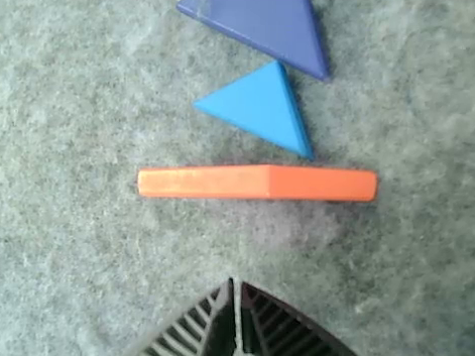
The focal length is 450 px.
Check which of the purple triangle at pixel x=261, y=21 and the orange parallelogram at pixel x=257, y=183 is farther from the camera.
purple triangle
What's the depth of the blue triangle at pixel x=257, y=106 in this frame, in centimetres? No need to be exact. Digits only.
17
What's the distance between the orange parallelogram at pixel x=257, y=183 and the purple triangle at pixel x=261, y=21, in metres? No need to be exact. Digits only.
0.07
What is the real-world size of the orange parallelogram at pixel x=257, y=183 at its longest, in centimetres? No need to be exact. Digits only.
8
